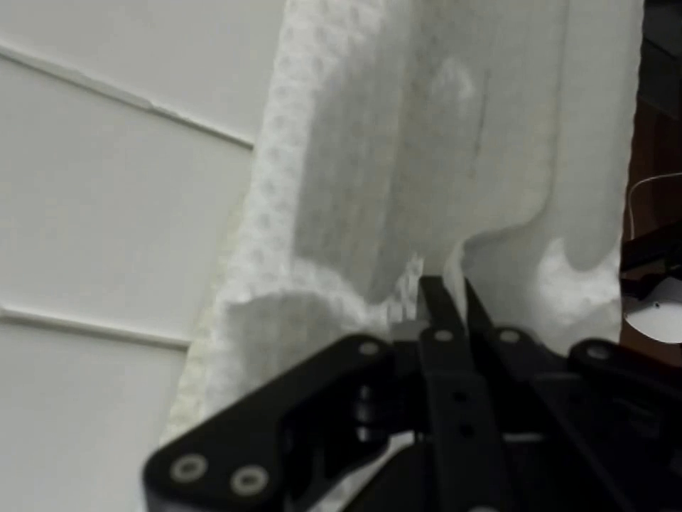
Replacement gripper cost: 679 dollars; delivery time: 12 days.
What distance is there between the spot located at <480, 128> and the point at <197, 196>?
0.110 m
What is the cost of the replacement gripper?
The replacement gripper costs 679 dollars.
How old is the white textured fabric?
Can't tell from the photo
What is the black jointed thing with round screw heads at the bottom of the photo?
It is the gripper that the camera is mounted on.
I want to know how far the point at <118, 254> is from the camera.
0.163 m
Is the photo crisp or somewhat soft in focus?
Somewhat soft and grainy
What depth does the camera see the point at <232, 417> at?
0.095 m
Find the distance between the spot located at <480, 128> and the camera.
0.202 m
